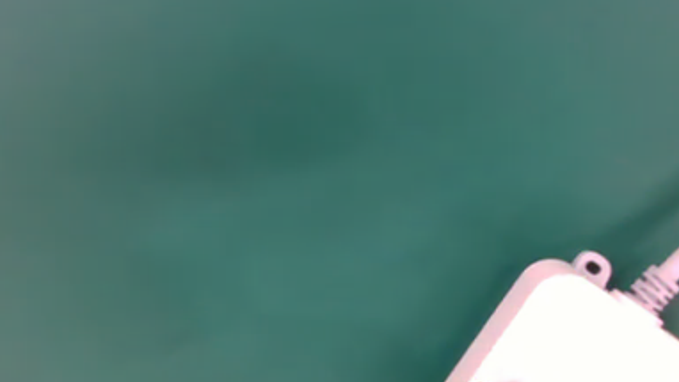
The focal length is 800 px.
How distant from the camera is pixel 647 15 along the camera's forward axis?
10.71 inches

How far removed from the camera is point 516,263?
281 millimetres

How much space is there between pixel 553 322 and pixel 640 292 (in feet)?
0.115

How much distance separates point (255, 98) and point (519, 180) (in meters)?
0.096

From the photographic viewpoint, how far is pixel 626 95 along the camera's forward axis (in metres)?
0.275

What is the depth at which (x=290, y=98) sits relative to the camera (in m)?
0.277

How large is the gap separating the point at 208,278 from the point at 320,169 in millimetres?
55

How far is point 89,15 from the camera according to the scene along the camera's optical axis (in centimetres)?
27.6

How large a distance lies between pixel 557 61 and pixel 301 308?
0.406 feet

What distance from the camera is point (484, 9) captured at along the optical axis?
0.273 metres

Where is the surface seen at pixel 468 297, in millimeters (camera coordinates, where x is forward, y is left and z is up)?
(282, -46, -38)

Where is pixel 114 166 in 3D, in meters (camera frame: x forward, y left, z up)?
(0.281, 0.078, 0.009)

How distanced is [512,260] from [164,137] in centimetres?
12.9

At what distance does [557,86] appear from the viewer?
0.902ft

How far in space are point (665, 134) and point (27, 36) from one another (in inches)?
8.72

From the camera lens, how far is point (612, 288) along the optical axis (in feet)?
0.921

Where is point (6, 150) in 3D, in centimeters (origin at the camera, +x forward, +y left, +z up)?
(28.1, 11.5, 1.4)

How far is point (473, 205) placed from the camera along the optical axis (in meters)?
0.279
